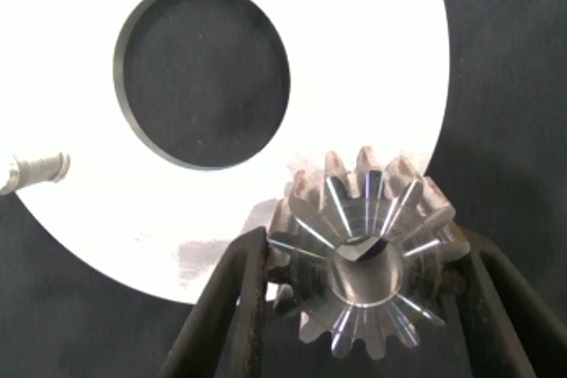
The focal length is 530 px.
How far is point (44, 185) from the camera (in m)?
0.164
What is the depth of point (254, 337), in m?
0.091
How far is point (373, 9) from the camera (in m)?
0.141
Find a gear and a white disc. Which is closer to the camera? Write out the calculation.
Gear: pixel (365, 238), depth ≈ 10.5 cm
White disc: pixel (144, 213), depth ≈ 16.4 cm
Compare the depths: 10.5 < 16.4
Answer: gear
